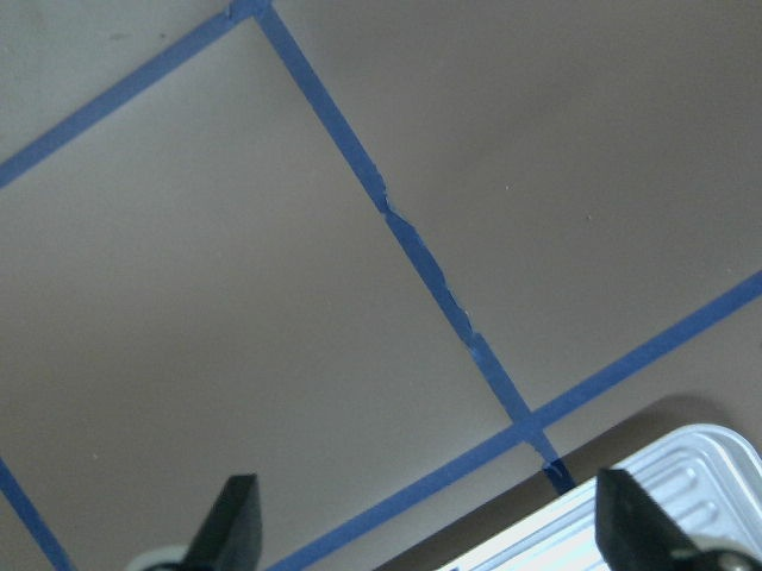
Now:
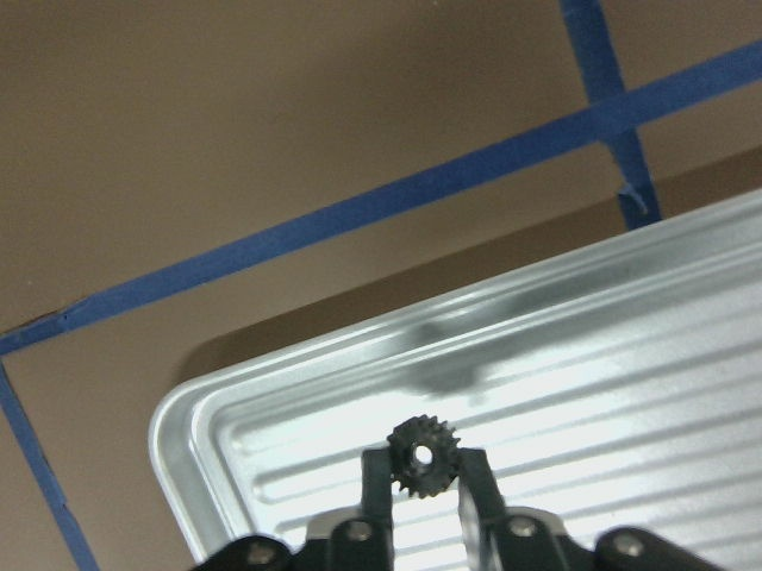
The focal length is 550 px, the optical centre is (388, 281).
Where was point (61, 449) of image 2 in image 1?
out of view
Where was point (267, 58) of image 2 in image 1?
[310, 427]
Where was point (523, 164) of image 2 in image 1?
[484, 462]
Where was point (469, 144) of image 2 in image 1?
[449, 456]
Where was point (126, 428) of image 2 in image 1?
out of view
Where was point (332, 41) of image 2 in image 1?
[350, 411]
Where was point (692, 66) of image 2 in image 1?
[563, 392]
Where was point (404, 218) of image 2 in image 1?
[418, 507]
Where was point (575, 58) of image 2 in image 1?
[498, 399]
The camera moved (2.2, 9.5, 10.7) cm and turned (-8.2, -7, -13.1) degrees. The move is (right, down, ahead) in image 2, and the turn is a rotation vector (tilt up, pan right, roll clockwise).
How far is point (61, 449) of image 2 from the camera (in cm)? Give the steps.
In image 1: out of view, so can't triangulate
Depth ≈ 21.8 cm
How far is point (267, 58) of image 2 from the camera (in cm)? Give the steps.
In image 1: (310, 427)
Lens distortion: small
Without the rotation = (310, 427) rotated by (8.2, 7, 13.1) degrees = (357, 332)
Shift in y = 332 − 58 = 274 px
Pixels from centre = 332 − 281 = 51 px
Depth = (focal length × move down − pixels from centre × move ahead) / shift = (550 × 9.5 − 51 × 10.7) / 274 = (5225 − 545.7) / 274 = 4679.3 / 274 = 17.1 cm
